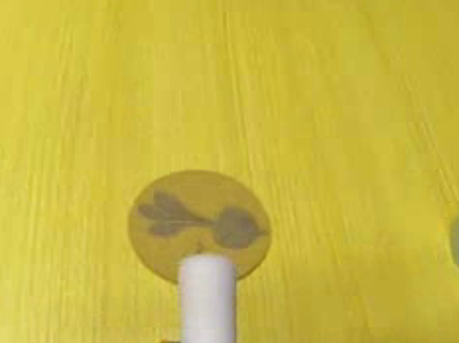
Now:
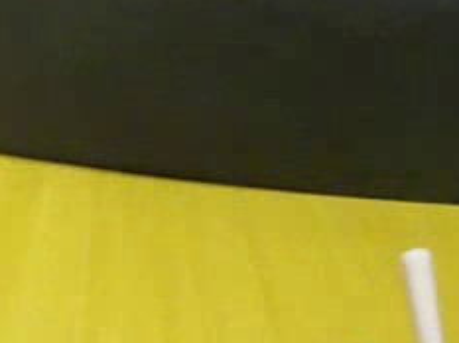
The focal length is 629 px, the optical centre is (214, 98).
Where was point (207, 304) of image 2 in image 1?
[314, 32]
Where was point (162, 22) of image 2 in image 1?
out of view
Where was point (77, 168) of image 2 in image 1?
out of view
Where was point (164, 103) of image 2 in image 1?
out of view
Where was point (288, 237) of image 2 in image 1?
out of view
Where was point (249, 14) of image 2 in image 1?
out of view
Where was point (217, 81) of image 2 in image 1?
out of view
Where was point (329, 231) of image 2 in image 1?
out of view
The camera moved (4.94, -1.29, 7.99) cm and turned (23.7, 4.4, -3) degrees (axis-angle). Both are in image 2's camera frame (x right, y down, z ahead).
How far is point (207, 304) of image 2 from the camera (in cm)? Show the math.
Match in image 1: (314, 32)
Lens distortion: too large to triangulate
Depth by eye ~ 46.4 cm
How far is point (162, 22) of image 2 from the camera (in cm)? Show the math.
Match in image 1: out of view, so can't triangulate
Depth by eye ~ 55.9 cm
